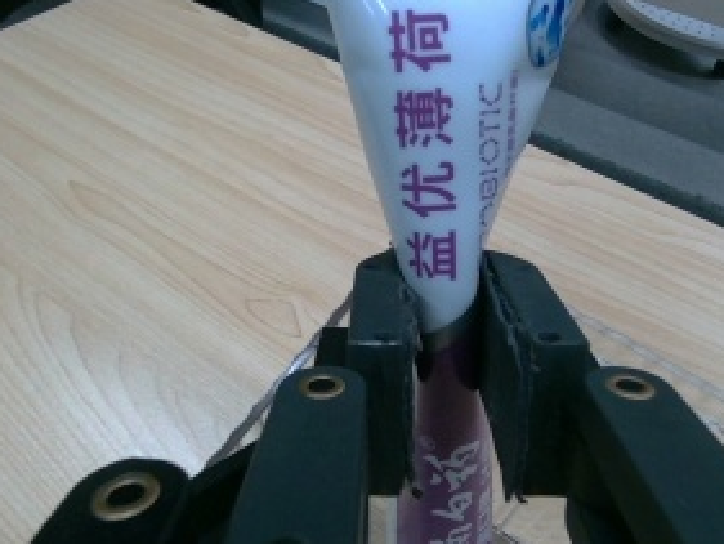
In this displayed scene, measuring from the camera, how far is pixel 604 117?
135.5 centimetres

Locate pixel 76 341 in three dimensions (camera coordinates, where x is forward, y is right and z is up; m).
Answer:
(0.239, -0.119, -0.029)

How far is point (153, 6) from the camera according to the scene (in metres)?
0.42

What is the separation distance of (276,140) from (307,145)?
0.02 m

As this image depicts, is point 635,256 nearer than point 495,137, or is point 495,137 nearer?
point 495,137

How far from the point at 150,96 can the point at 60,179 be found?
8.2 centimetres

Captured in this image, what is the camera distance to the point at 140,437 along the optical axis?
0.21 m

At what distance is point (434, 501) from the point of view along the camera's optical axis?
0.10 m

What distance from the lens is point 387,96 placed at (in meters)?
0.08

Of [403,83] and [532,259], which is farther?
[532,259]

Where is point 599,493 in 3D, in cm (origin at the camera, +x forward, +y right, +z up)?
(6.8, 3.0, -2.8)

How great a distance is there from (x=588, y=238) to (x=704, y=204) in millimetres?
1093

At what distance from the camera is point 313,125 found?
1.107 ft

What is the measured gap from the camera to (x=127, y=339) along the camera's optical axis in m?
0.24

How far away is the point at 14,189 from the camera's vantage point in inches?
11.56

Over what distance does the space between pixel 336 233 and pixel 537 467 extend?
8.42 inches
